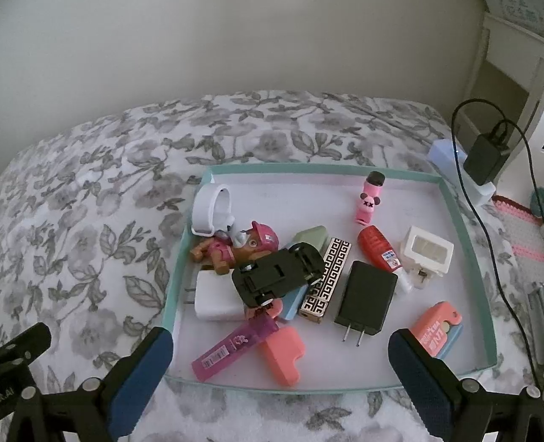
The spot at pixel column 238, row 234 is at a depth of 0.224 m.
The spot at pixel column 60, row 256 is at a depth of 0.272 m.
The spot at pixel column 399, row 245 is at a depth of 0.249 m.
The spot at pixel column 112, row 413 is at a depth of 0.048 m.
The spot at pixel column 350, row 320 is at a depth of 0.185 m.
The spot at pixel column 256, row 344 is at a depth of 0.176 m.
